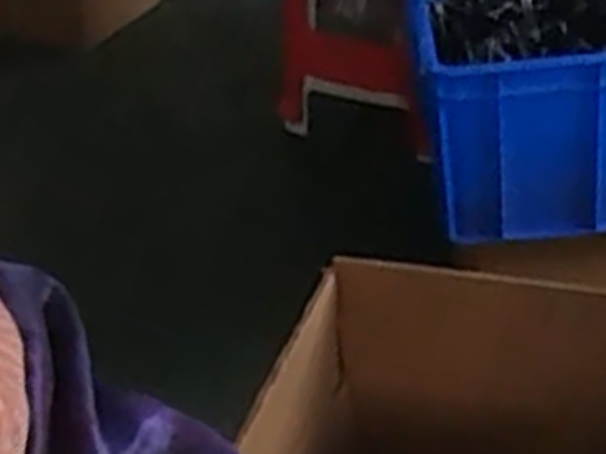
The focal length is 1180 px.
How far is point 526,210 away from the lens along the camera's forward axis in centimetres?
141.1

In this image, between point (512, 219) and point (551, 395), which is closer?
point (551, 395)

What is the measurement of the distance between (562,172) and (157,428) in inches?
41.13

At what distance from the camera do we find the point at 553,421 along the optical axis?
1.235 m

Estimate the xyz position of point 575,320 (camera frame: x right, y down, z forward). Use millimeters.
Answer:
(268, 92, 1143)

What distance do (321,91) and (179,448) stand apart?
6.538 feet

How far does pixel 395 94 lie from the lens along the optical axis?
7.260 feet

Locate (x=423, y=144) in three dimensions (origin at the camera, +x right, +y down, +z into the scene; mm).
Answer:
(223, -152, 2161)

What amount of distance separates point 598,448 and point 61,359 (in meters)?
0.930

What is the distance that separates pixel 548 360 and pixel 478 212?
0.973 ft

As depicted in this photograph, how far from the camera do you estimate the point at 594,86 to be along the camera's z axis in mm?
1318

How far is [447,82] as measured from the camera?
1.314 meters

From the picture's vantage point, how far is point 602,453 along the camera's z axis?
122.9 centimetres

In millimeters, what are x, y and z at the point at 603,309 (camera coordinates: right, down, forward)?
(290, 80, 1119)

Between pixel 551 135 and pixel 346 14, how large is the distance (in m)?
0.908

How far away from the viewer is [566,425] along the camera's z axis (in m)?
1.229

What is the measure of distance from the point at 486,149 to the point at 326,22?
0.956 m

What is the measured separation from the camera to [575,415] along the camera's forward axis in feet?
3.996

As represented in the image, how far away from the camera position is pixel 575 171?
1383 mm
